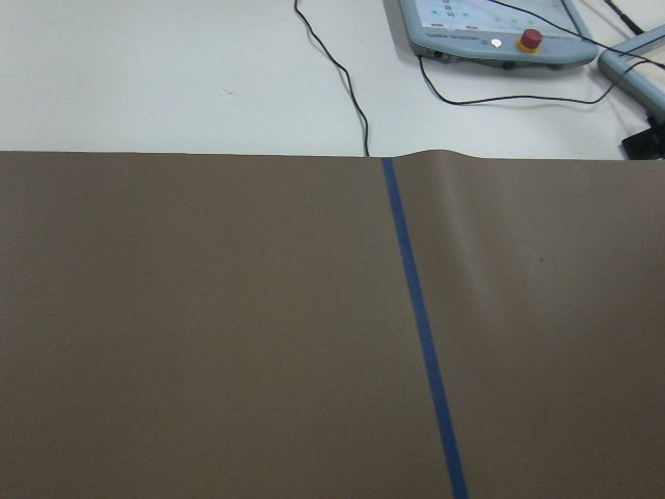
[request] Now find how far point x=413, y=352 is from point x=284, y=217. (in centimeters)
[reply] 15.2
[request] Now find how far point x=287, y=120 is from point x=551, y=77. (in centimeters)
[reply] 41.5
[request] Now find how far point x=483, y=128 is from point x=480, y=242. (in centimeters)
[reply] 28.9
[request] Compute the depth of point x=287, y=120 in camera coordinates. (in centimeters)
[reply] 60.8
